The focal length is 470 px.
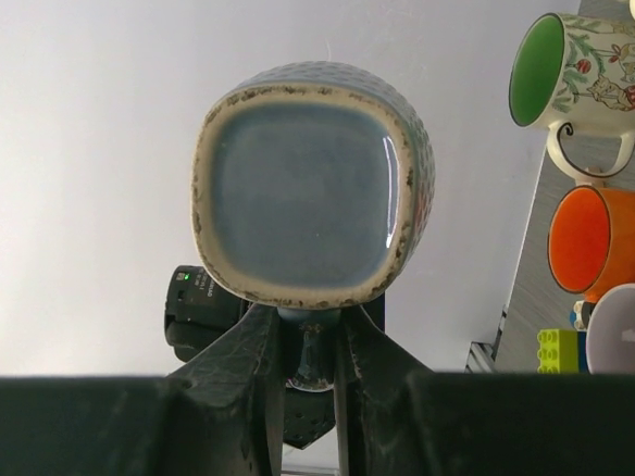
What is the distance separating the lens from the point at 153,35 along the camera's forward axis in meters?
0.65

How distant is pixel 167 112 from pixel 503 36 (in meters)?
0.48

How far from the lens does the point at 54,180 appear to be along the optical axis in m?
0.71

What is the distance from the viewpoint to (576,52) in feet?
1.26

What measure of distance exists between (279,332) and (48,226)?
75.0 centimetres

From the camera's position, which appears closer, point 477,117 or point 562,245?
point 562,245

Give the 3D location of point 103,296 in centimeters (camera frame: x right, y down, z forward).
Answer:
(-34.8, 9.5, 76.6)

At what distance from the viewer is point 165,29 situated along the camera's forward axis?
2.115 feet

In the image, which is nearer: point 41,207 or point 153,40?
point 153,40

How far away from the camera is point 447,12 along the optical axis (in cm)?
63.9

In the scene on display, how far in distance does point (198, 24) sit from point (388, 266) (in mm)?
650

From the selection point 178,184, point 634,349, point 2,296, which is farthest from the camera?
point 2,296

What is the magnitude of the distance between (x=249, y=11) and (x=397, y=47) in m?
0.21

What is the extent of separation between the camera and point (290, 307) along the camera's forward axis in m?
0.10

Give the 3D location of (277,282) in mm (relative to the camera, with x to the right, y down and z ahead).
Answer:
(-8, 9, 95)

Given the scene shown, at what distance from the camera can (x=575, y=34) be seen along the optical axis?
1.262 feet

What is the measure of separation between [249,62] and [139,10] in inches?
6.36

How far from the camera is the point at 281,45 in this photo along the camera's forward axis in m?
0.65

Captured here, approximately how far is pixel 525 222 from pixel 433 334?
9.17 inches

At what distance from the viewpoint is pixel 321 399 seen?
30.9cm

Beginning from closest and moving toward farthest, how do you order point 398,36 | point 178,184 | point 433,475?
point 433,475 < point 398,36 < point 178,184

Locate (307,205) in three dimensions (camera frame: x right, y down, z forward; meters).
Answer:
(-0.002, -0.006, 0.090)

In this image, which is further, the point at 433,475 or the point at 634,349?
the point at 634,349
